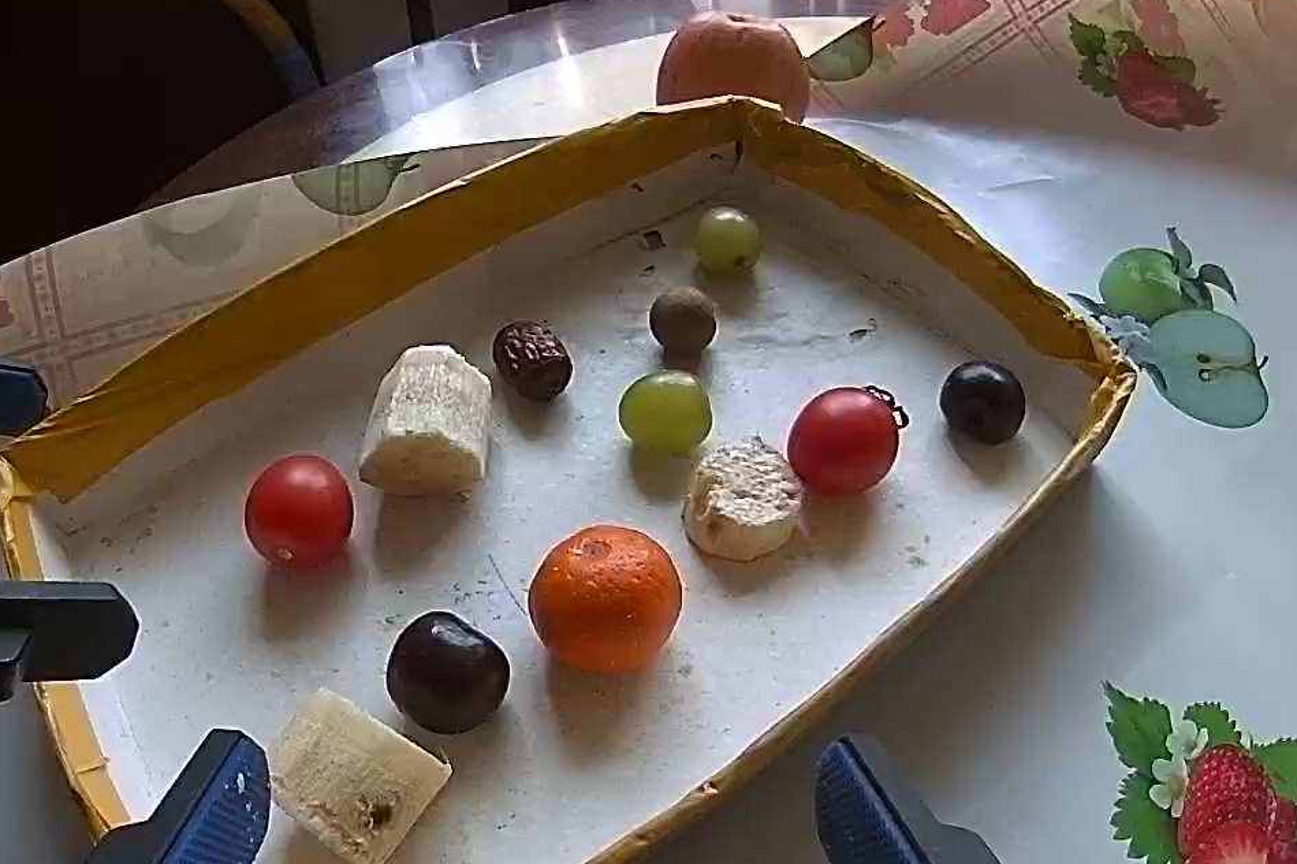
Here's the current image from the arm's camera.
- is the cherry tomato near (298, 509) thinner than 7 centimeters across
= Yep
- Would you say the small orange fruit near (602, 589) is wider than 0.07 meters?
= Nope
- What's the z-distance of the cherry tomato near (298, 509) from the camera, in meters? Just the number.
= 0.215
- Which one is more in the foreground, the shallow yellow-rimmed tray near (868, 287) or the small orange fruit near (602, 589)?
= small orange fruit
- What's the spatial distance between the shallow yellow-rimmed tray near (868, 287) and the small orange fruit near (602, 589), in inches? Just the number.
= 6.8
